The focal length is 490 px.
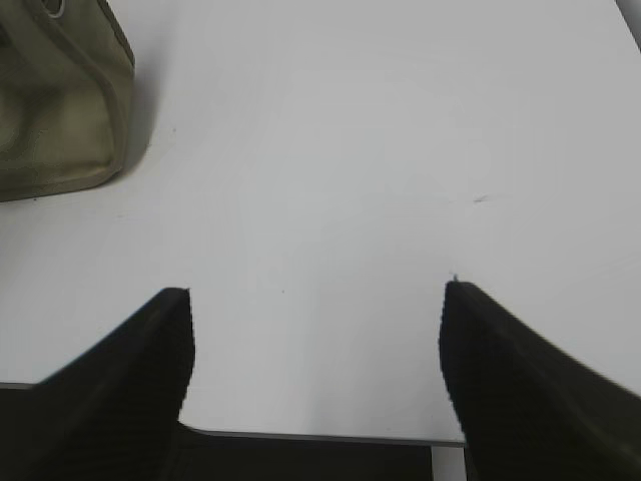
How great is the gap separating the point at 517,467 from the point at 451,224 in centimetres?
31.2

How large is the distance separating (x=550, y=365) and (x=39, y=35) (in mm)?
382

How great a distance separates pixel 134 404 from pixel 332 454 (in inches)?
9.88

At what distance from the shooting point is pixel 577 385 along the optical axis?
0.250ft

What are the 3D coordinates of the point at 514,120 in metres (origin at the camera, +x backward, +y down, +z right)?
(-0.438, -0.090, 0.170)

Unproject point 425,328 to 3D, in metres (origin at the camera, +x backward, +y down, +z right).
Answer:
(-0.341, 0.073, 0.071)

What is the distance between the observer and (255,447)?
0.313 metres

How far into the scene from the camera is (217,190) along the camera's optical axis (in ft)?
1.382

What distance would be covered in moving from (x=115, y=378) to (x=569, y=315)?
329mm

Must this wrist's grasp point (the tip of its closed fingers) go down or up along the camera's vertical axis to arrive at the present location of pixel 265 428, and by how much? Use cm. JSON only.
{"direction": "down", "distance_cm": 10.5}

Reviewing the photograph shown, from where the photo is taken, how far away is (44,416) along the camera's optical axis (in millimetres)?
69

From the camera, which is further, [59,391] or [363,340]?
[363,340]

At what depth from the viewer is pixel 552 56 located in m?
0.480

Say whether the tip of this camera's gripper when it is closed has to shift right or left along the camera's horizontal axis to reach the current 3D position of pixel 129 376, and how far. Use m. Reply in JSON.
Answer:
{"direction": "left", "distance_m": 0.032}

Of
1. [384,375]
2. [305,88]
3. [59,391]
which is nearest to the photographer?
[59,391]

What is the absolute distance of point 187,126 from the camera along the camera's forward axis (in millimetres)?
466

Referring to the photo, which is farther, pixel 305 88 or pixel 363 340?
pixel 305 88

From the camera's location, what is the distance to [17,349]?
356 mm

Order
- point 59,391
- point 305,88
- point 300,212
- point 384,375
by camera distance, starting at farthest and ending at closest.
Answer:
point 305,88, point 300,212, point 384,375, point 59,391

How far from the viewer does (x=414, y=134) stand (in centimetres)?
43.9

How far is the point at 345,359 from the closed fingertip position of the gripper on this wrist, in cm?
22.3

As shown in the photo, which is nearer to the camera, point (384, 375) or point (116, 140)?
point (384, 375)

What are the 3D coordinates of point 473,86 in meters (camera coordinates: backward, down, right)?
(-0.466, -0.128, 0.142)

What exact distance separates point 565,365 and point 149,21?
23.30 inches

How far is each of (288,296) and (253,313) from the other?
2.8cm

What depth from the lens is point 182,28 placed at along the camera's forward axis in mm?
551

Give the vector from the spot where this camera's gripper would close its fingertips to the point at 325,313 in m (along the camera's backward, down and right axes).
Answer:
(-0.231, 0.040, 0.003)
